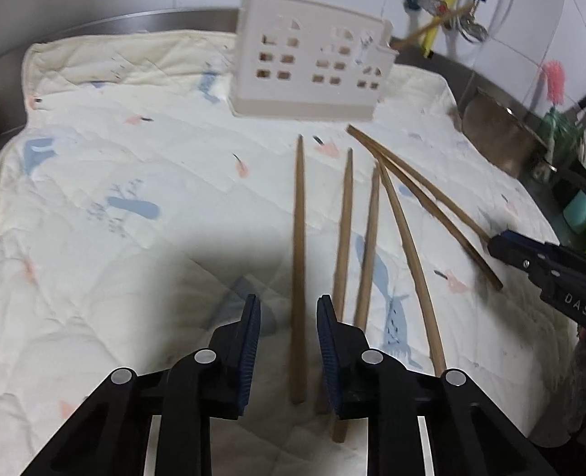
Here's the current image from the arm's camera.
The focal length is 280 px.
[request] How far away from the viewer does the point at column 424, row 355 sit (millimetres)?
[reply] 152
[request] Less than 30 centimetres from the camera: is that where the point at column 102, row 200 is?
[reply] yes
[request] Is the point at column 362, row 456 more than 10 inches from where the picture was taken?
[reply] no
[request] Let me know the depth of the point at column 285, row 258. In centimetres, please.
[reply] 18.1
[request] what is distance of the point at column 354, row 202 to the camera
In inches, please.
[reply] 9.0
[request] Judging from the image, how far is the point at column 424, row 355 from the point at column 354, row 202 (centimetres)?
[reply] 13.4
